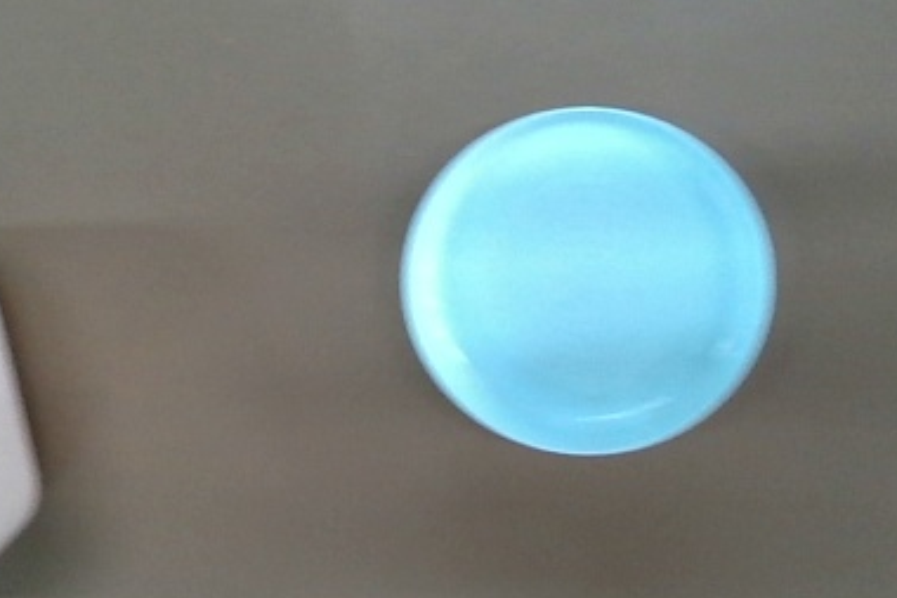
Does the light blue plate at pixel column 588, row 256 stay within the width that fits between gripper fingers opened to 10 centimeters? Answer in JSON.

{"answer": false}

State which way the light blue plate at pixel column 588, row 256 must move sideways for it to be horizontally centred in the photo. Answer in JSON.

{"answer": "left"}

